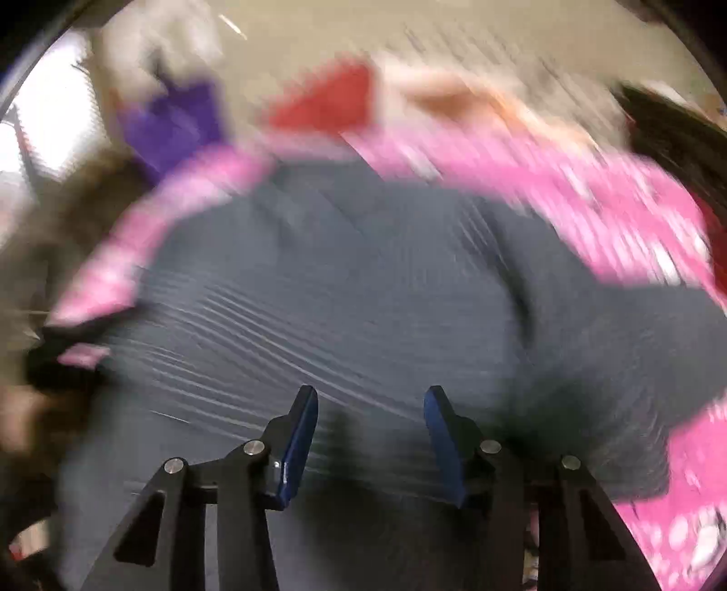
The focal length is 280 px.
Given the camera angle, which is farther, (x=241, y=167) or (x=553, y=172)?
(x=241, y=167)

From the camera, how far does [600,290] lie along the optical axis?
0.135 m

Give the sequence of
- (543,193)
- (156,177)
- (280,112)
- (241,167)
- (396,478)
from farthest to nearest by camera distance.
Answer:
(280,112), (156,177), (241,167), (543,193), (396,478)

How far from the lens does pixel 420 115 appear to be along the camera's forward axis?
0.519m

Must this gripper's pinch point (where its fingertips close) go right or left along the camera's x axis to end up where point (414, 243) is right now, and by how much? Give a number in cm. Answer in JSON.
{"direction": "right", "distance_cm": 3.3}

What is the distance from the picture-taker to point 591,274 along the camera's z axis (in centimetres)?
14.2

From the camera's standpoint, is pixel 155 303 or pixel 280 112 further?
pixel 280 112

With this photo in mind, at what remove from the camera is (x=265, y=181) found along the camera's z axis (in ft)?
0.846

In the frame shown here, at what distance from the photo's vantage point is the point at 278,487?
65 millimetres

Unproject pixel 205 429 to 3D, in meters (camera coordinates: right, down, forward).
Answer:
(-0.098, 0.068, 0.143)

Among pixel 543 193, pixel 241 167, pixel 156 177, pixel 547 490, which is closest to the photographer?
pixel 547 490

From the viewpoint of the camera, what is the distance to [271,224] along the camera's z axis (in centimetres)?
22.9

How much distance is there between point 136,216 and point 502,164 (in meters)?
0.572

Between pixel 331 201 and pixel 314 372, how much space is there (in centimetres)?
14.6

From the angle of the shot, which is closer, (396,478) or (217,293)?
(396,478)

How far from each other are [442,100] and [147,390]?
0.705 metres

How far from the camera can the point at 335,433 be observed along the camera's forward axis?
137mm

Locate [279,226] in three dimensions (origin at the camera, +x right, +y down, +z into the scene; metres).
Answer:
(-0.074, -0.080, 0.226)

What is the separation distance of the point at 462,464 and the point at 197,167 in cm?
49.1

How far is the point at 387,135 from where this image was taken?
333 millimetres

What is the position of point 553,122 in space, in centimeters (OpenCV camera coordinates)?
(37.7, -39.4, 36.1)

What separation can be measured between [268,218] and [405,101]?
21.23 inches

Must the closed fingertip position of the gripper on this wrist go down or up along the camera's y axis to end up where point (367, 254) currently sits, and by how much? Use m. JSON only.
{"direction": "up", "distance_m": 0.082}

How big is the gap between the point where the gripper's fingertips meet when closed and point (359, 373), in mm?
27

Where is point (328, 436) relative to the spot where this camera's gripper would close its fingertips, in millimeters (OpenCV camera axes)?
(-20, 24, 7)

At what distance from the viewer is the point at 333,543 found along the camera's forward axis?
101mm

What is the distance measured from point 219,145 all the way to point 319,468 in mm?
766
